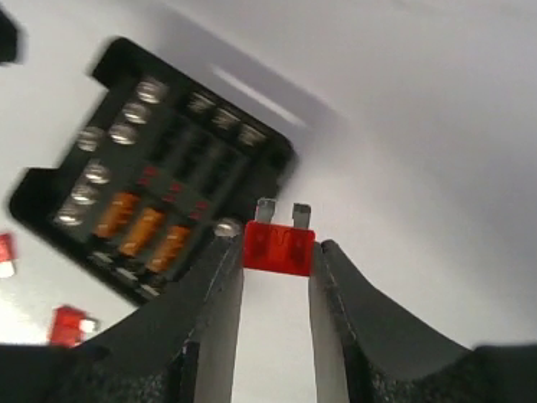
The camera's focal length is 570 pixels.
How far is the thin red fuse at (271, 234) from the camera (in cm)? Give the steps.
Real size ~ 1.8 cm
Edges: (245, 231), (314, 241)
Size in the image = sqrt((314 - 245)**2 + (241 - 231)**2) = 70 px
Depth = focal length * real size / size in the image = 570 * 1.8 / 70 = 14.7 cm
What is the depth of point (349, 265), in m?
0.120
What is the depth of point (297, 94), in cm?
24.7
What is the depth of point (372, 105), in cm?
24.3
